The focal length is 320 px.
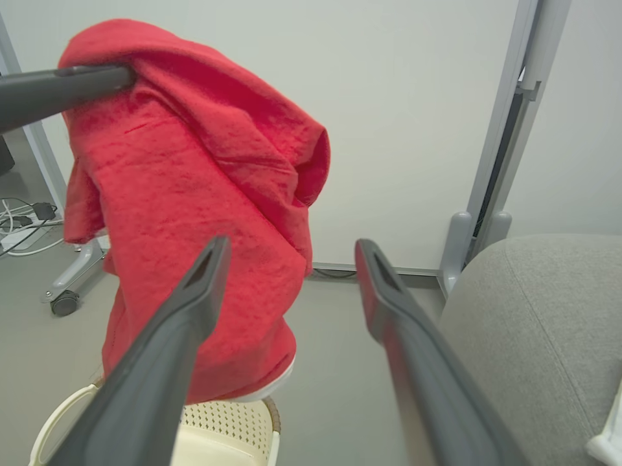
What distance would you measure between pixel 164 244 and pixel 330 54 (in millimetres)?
527

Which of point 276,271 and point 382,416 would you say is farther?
point 382,416

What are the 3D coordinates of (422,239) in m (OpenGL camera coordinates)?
(0.252, -0.014, -0.729)

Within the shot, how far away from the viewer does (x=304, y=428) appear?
53.8 cm

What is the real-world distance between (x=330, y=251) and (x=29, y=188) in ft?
4.78

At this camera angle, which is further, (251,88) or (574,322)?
(574,322)

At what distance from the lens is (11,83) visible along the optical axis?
102 mm

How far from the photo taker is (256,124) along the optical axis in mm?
152

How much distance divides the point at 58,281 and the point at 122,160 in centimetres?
83.4

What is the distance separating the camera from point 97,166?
0.414 feet

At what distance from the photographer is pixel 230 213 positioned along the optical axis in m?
0.14

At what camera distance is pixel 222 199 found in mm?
144

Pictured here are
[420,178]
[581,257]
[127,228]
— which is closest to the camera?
[127,228]

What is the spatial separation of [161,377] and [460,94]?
2.095 feet

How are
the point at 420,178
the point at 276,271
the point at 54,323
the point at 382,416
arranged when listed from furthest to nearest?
the point at 54,323
the point at 420,178
the point at 382,416
the point at 276,271

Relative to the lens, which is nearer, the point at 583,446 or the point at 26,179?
the point at 583,446

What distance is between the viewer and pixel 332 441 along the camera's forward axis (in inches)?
20.48

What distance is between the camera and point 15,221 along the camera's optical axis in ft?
3.55

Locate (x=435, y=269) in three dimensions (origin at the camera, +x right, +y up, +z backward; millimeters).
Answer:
(299, -88, -775)

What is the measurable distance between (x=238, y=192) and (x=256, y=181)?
1.0 centimetres

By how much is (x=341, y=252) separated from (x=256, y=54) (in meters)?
0.46

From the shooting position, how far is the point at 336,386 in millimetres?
604

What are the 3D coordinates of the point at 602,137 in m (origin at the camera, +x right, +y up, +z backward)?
(0.528, 0.173, -0.572)
